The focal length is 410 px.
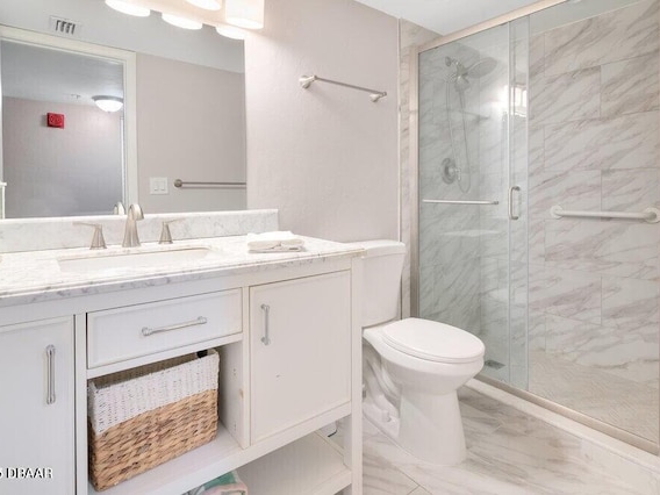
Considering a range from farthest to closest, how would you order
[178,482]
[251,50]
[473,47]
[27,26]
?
[473,47], [251,50], [27,26], [178,482]

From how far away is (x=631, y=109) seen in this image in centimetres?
224

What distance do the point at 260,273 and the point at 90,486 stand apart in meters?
0.68

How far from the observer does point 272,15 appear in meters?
1.81

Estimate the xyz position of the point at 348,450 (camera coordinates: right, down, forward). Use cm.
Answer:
(6, 72, 147)

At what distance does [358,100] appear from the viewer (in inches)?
84.6

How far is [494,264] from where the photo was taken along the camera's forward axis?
237 centimetres

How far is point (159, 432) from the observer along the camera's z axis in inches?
44.3

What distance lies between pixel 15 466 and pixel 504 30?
252 cm

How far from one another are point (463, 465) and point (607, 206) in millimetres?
1668

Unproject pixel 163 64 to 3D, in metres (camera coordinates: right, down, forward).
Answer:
(-0.63, -0.69, 1.58)

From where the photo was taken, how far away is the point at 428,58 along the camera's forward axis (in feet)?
7.73

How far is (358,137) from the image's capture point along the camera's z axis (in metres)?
2.17

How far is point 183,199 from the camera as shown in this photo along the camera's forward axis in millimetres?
1624

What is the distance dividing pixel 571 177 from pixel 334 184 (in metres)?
1.50

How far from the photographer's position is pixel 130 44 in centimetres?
151

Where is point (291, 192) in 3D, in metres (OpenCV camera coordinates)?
(-0.18, -0.26, 1.92)

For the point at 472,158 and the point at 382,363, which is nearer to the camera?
the point at 382,363

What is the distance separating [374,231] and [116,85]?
4.52 feet

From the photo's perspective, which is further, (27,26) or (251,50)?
(251,50)

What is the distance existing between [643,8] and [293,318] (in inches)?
88.5

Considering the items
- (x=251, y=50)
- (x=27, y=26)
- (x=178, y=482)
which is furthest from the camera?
(x=251, y=50)

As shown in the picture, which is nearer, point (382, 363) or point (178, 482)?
point (178, 482)
